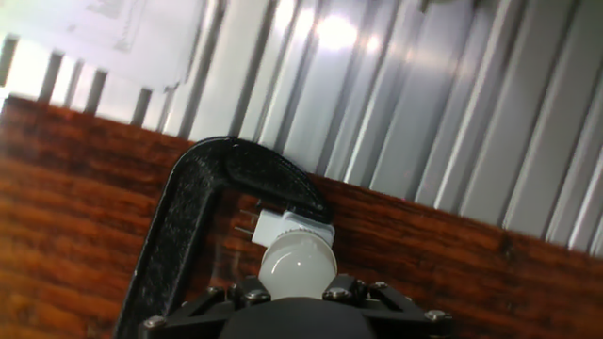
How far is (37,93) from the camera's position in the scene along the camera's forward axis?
356mm

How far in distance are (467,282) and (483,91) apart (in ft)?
0.530

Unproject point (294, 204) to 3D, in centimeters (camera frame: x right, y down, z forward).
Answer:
(-0.8, 3.2, 34.2)

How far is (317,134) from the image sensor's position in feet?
1.179

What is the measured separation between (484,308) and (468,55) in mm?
215

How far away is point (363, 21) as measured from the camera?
354 millimetres

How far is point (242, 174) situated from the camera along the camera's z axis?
34.7 centimetres

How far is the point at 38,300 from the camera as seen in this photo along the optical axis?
36.6cm

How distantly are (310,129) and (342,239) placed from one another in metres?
0.098

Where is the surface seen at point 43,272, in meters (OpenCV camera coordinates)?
(-0.222, 0.091, 0.365)

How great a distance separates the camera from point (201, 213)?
352mm

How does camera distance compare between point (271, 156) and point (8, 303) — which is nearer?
point (271, 156)

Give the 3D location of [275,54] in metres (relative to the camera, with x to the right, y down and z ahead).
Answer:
(-0.024, -0.093, 0.355)

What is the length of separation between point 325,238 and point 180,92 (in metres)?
0.171

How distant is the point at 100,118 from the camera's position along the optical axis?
35.7 centimetres

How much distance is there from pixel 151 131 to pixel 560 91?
1.127ft

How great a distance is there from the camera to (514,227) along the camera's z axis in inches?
14.33

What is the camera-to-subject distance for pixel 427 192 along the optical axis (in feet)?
1.189

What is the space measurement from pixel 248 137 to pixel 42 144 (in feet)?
0.563
